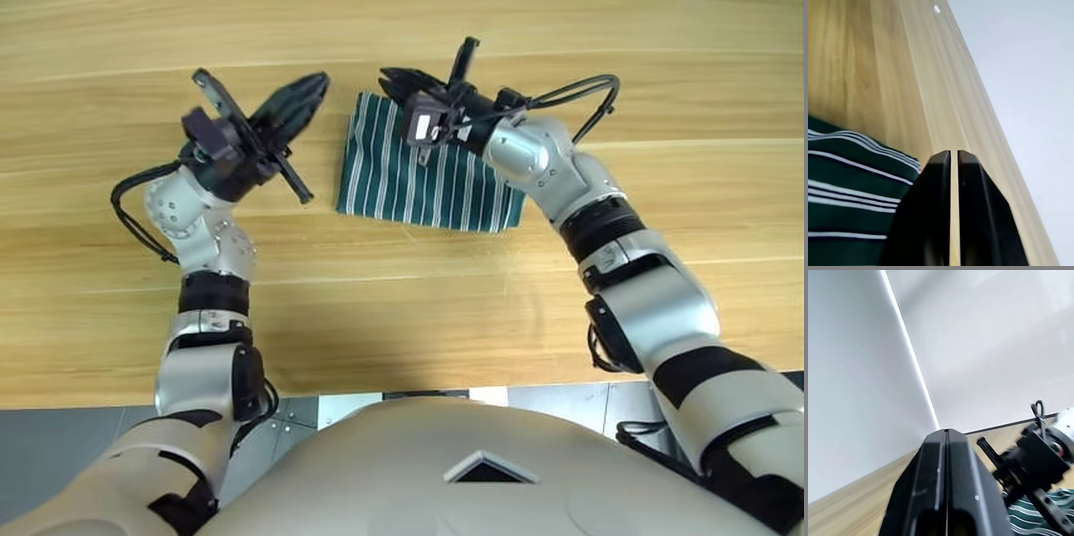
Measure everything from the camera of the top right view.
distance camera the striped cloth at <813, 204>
Roughly 11.3 centimeters
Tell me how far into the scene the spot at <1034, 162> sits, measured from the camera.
Roughly 58.8 centimeters
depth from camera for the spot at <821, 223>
Roughly 11.2 centimeters
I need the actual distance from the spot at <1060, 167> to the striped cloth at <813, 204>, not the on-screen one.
Roughly 64.7 centimeters
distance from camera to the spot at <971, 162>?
Roughly 7.9 centimeters
